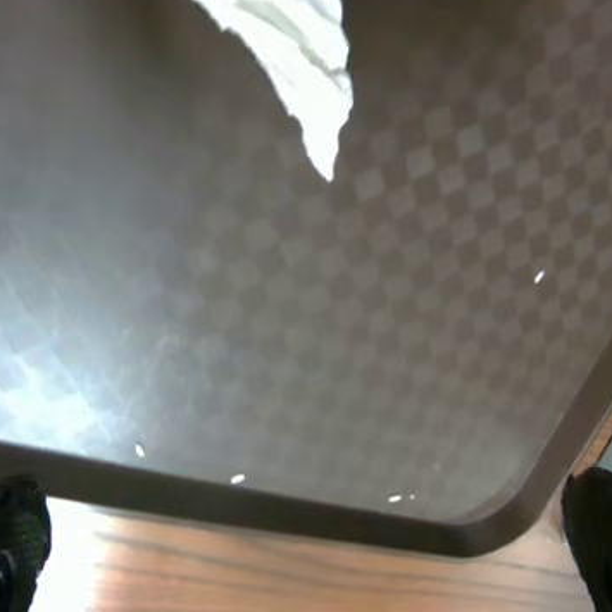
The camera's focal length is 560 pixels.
Approach-axis distance from fingertips to the wrapper at (290, 52), please. [centimeters]
Answer: about 13.8 centimeters
If the end effector should aim straight at the wrapper at (290, 52), what in-plane move is needed? [centimeters]
Answer: left by 0.4 centimeters / up by 6.5 centimeters
